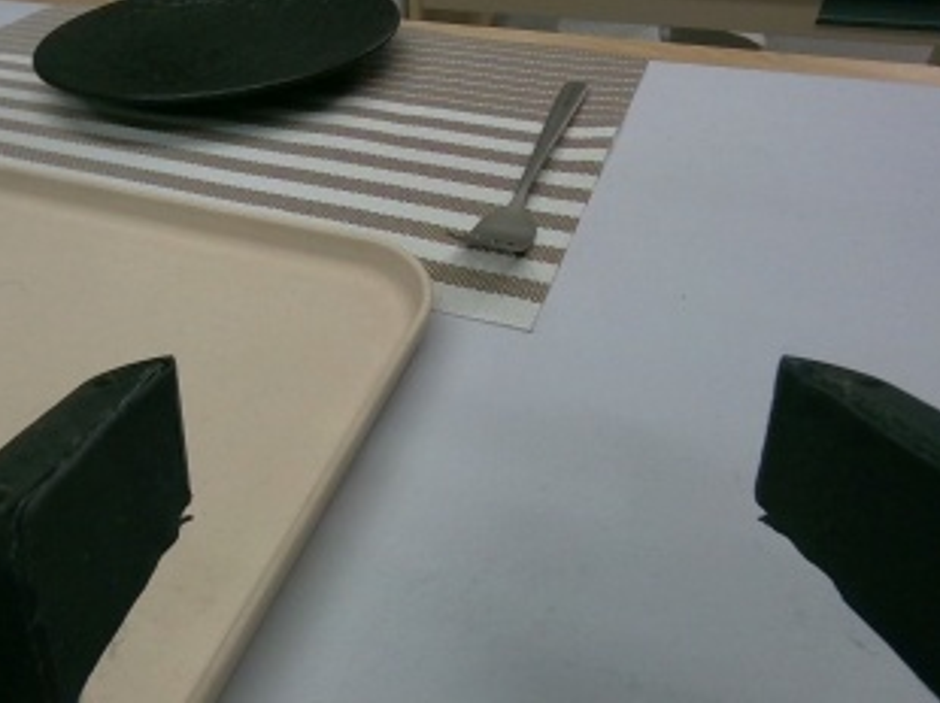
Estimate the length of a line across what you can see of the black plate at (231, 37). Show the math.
Real span ~ 20.2 cm
Edge pixels: (38, 69), (397, 9)
Span in the image = sqrt((397 - 38)**2 + (69 - 9)**2) = 364 px
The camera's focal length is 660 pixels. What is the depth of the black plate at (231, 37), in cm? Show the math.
Distance from the camera = focal length * real span / span in the image = 660 * 20.2 / 364 = 36.6 cm
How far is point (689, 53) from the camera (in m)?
0.43
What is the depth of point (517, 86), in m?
0.36
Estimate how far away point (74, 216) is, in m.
0.27
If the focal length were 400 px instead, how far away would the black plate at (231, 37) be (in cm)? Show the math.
Distance from the camera = focal length * real span / span in the image = 400 * 20.2 / 364 = 22.2 cm
